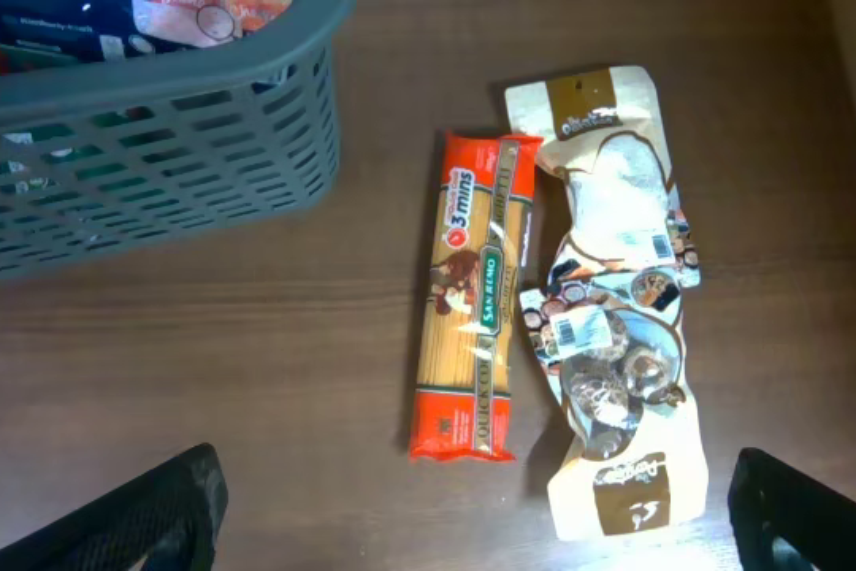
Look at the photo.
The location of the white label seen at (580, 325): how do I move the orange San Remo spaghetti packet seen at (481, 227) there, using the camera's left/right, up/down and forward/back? right 0.090 m / down 0.088 m / forward 0.005 m
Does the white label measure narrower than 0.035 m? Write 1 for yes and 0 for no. 0
